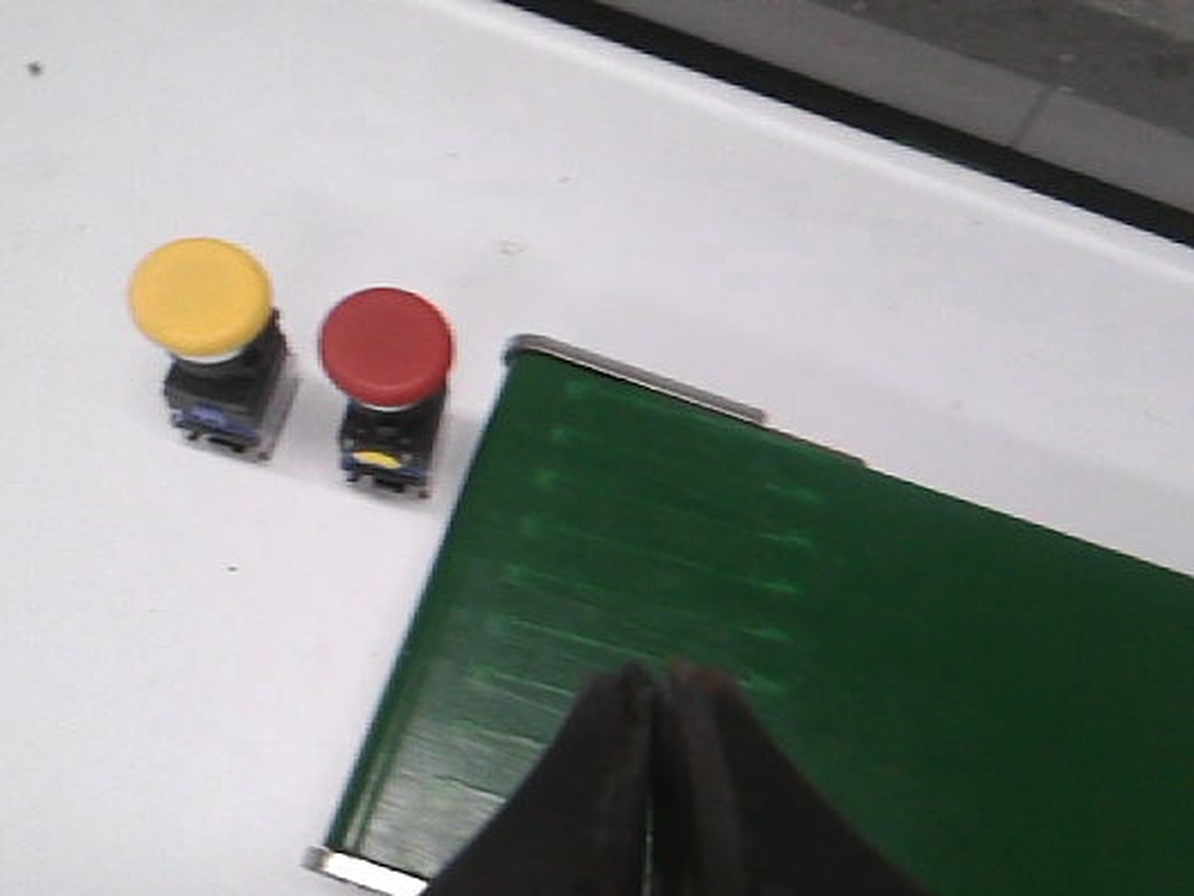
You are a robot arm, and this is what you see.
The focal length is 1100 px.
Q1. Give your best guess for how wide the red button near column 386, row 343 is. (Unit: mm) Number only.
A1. 36

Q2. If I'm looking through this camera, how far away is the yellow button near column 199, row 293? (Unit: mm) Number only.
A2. 311

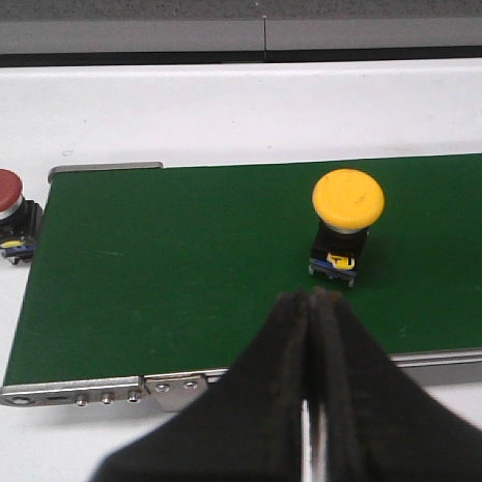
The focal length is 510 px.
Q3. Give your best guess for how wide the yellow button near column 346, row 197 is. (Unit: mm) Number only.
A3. 38

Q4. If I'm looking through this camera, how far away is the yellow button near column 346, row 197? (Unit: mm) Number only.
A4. 267

